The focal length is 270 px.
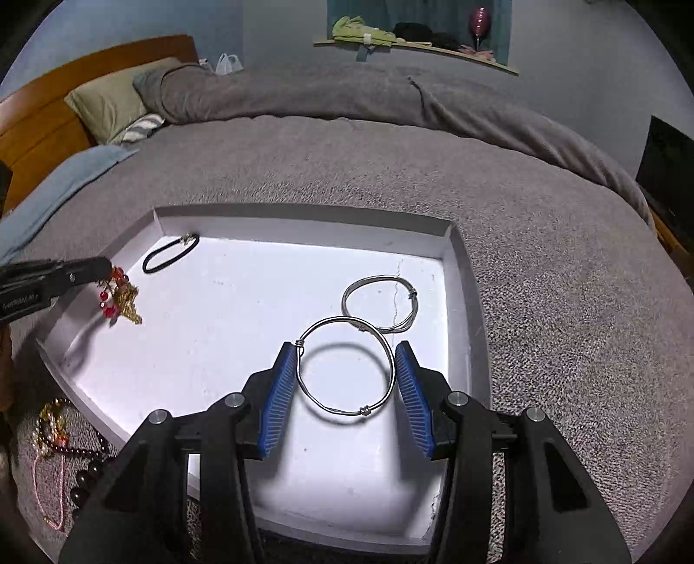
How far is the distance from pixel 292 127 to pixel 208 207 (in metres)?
0.415

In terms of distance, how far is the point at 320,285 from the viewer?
0.180 meters

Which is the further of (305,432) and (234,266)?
(234,266)

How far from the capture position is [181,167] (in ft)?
1.282

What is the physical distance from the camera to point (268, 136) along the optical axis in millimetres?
472

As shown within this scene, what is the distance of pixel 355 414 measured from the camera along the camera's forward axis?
0.375 feet

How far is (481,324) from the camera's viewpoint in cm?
11.2

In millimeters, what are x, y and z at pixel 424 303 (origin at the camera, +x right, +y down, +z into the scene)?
(52, 12, 165)

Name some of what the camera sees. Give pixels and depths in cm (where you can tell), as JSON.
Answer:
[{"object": "white tray", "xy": [303, 214], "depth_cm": 19.9}, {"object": "wooden headboard", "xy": [39, 126]}, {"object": "black hair tie", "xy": [171, 256]}, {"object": "silver wire bangle", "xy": [347, 369]}]

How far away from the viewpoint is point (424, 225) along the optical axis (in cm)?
18.2

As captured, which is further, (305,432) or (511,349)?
(511,349)

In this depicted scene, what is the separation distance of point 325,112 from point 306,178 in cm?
39.4

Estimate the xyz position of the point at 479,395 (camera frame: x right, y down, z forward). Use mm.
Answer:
(56, 45, 94)

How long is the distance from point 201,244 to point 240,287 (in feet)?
0.272

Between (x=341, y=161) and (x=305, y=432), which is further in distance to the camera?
(x=341, y=161)

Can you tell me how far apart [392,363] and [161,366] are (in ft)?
0.462

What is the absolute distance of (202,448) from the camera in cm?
5.3

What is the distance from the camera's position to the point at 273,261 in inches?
7.95
